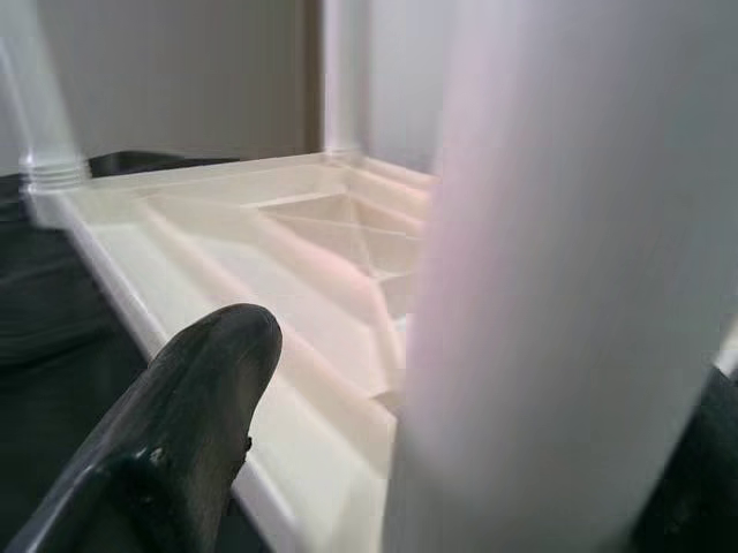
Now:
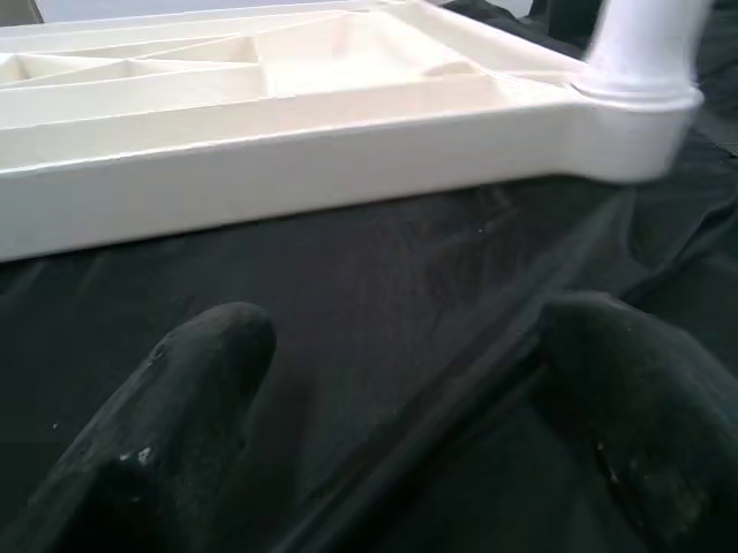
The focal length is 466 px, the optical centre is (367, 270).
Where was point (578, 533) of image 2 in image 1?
on the gripper
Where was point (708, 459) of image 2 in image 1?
on the gripper
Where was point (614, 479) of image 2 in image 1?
on the gripper
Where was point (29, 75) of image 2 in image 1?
[297, 245]
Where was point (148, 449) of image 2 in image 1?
on the gripper
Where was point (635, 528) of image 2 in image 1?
on the gripper
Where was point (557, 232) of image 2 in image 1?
out of view
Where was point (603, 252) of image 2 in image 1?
out of view
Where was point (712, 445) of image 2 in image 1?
on the gripper
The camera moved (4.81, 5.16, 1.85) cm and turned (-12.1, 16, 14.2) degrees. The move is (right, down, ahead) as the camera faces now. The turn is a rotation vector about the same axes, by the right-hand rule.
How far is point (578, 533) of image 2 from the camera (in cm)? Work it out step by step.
Same point in image 1: it moves with the camera, so can't triangulate
Depth ≈ 8.1 cm
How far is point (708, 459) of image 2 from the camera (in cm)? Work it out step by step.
Same point in image 1: it moves with the camera, so can't triangulate
Depth ≈ 5.7 cm
